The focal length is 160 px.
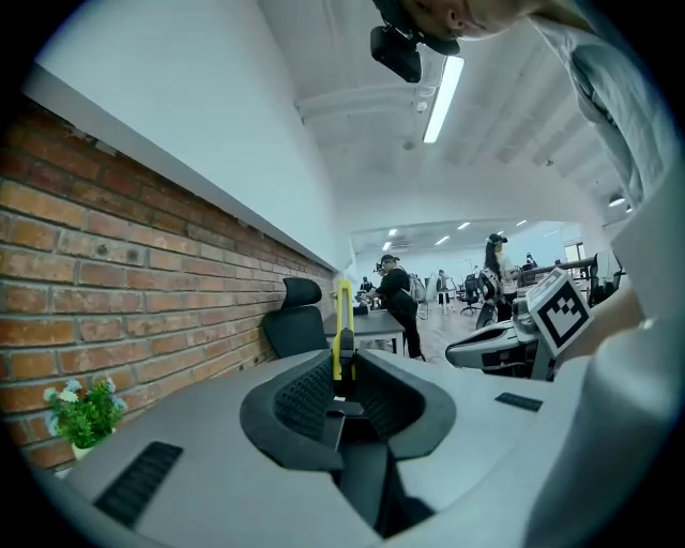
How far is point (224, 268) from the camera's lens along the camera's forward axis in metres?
0.58

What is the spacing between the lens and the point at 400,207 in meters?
2.84

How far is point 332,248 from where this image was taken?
7.343 ft

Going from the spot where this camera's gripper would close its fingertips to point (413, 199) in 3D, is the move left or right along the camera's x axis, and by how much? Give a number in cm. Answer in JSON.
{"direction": "right", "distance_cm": 133.3}

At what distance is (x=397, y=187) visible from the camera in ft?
9.37

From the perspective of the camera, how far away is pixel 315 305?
1.69 meters

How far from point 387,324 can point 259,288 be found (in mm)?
1103

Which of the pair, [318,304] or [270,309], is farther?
[318,304]

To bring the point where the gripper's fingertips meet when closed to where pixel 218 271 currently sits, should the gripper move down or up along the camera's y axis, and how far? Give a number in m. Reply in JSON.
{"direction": "up", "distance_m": 0.059}

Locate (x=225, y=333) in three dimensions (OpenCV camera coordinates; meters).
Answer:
(-0.469, 0.242, 0.539)

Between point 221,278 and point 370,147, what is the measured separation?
2.77 meters

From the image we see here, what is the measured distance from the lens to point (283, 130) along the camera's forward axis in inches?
35.54

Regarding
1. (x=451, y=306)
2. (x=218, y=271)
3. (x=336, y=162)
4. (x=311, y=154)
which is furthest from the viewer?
(x=451, y=306)

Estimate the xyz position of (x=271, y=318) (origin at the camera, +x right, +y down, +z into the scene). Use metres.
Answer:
(-0.385, 0.245, 0.806)

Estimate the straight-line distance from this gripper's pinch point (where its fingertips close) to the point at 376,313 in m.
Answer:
2.12

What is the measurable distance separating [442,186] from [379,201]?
1.36 meters

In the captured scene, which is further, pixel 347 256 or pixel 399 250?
pixel 399 250

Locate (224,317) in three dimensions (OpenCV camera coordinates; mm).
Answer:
(-476, 179, 551)

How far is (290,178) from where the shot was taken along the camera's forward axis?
3.344 feet

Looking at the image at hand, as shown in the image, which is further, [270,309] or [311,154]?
[311,154]

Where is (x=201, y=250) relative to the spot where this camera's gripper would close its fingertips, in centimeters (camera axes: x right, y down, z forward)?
(-52.2, -13.2, 36.7)

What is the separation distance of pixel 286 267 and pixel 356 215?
7.181ft

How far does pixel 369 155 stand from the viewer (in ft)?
7.78

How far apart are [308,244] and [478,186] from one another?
377.9 cm

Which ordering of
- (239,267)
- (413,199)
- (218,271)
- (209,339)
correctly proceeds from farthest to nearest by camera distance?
1. (413,199)
2. (239,267)
3. (218,271)
4. (209,339)

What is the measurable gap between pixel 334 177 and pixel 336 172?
129 mm

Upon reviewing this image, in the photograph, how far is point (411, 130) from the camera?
72.46 inches
